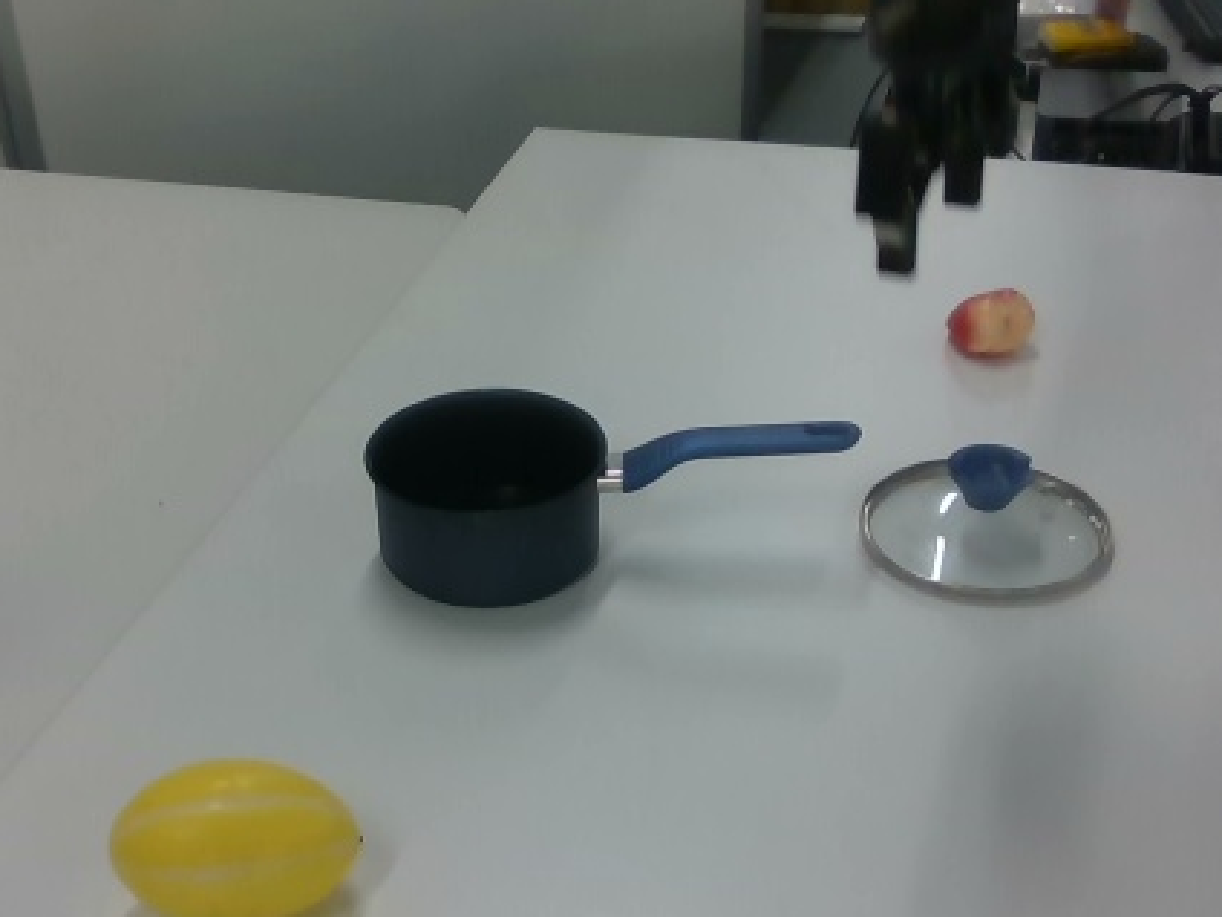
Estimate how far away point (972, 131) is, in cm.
100.9
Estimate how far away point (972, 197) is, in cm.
104.2
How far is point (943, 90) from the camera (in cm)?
94.8
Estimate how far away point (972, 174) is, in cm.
103.3
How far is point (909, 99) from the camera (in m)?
0.942
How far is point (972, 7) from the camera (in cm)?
90.4
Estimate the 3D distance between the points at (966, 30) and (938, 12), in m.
0.018
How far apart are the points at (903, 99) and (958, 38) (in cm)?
4.4
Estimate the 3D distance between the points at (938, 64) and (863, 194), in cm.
7.5
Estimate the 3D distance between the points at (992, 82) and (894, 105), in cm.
10.9
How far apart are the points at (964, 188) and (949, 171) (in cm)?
1.3
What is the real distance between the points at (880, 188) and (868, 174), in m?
0.028
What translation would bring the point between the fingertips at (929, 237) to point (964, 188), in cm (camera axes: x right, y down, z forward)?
2.6, -3.3, 1.8
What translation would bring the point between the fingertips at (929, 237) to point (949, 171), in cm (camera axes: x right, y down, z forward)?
1.7, -4.3, 1.7
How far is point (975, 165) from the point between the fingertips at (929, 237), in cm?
5.2
